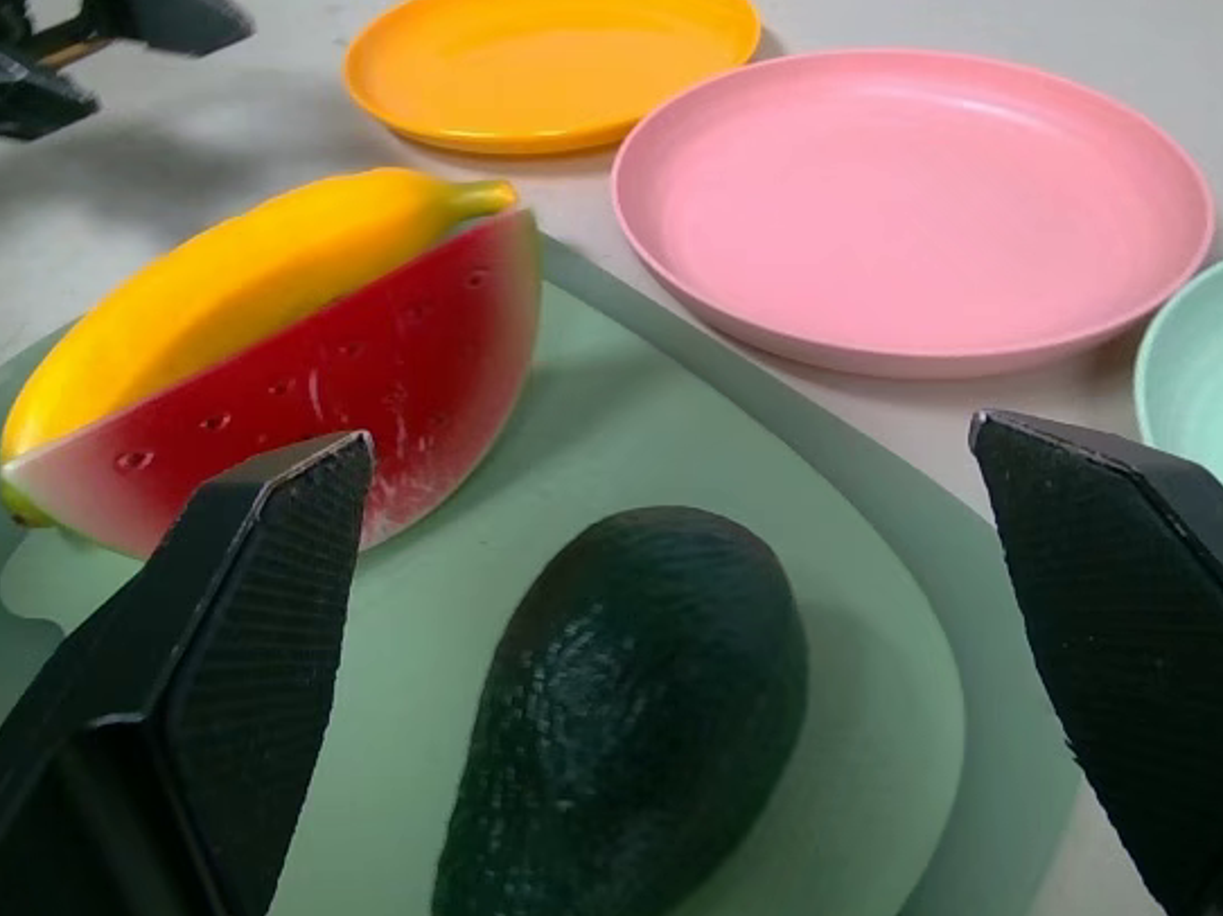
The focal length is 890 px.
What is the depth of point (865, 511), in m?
0.215
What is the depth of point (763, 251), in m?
0.298
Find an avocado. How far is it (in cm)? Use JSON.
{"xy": [626, 727], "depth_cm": 14.0}
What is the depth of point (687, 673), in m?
0.146
